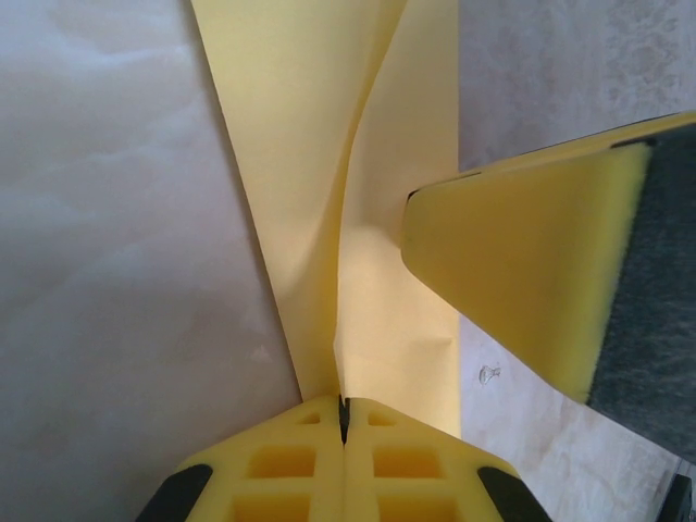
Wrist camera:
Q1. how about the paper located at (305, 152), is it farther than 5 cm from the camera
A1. yes

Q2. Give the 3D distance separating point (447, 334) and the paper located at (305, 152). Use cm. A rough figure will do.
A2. Just about 7 cm.

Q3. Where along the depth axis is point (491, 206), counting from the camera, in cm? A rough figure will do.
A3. Maybe 7 cm.

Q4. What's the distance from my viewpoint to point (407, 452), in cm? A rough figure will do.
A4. Point (407, 452) sits about 7 cm away.

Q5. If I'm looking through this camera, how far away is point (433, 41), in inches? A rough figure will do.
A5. I'd say 5 in.

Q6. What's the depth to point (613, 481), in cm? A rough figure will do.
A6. Maybe 25 cm.

